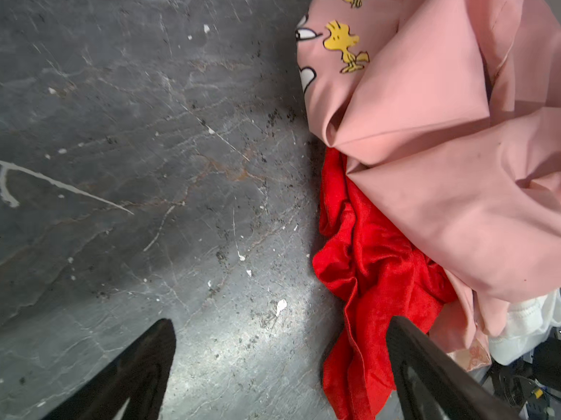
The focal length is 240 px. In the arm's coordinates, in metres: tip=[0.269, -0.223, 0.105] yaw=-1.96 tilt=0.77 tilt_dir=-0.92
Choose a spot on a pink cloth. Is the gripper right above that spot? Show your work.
Pink cloth: pixel (499, 178)
Where the gripper would land: (222, 292)
Gap right in the image ≈ 0.147 m
Gap up in the image ≈ 0.070 m
Image right, in the arm's axes = (cos(yaw), sin(yaw)) = (cos(-1.96), sin(-1.96)) = (-0.379, -0.925)
Image up, in the arm's axes = (-sin(yaw), cos(yaw)) = (0.925, -0.379)
Move = gap right × image right + gap up × image up = 0.147 × (-0.379, -0.925) + 0.070 × (0.925, -0.379) = (0.009, -0.163) m
Target = tip + move = (0.269, -0.223) + (0.009, -0.163) = (0.278, -0.386) m
Distance to move = √(0.009² + (-0.163)²) = 0.163 m
Lined up (within 0.02 m)? 0.163 ≥ 0.02, so no
